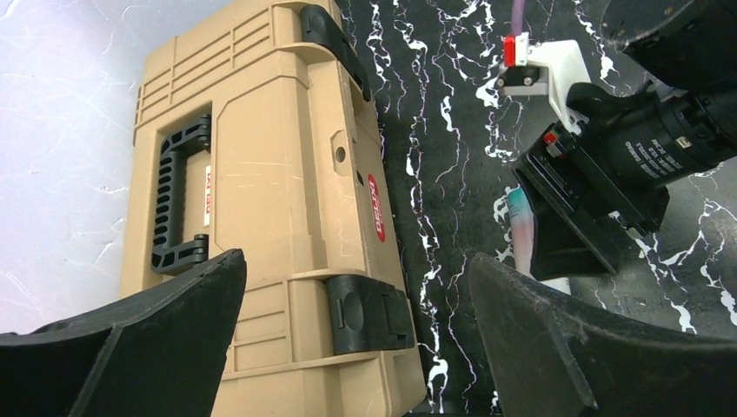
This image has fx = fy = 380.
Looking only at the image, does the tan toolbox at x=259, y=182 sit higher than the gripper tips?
Yes.
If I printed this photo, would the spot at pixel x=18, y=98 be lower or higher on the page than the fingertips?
In the photo, the spot at pixel x=18, y=98 appears higher than the fingertips.
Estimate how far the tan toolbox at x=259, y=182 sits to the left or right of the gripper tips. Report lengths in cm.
It comes to 7.6 centimetres to the left.
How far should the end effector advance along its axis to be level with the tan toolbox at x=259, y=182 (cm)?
It's 11.9 centimetres.
